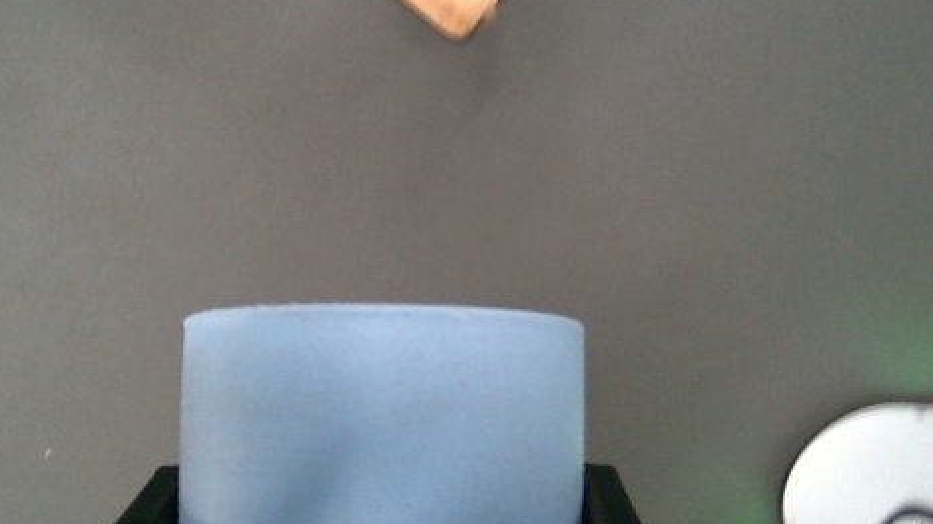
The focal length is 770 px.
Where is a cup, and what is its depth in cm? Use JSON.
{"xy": [383, 457], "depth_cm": 10.8}
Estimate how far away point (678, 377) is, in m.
0.56
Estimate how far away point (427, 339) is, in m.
0.11
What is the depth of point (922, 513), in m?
0.47
